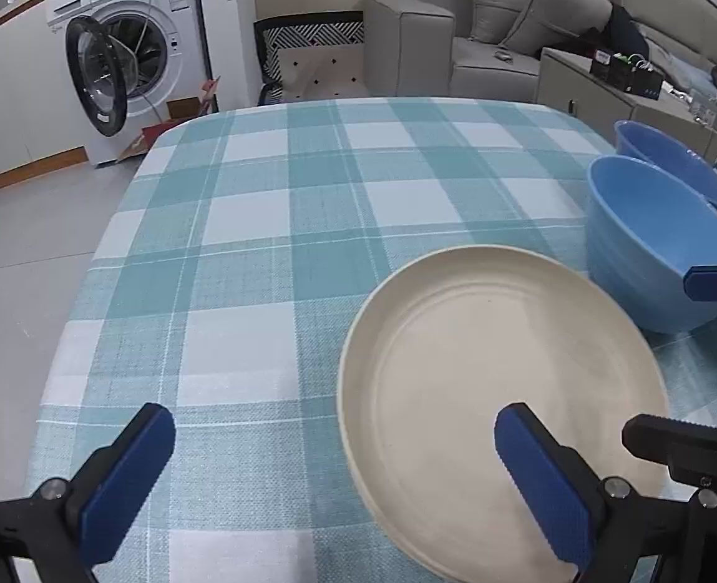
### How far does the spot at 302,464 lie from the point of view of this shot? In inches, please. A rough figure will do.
7 in

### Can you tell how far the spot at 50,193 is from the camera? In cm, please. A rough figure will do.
124 cm

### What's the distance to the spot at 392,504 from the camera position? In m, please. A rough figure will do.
0.15 m

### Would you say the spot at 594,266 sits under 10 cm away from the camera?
no

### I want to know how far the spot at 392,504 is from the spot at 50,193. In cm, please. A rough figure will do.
182 cm

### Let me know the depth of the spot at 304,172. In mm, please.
383 mm

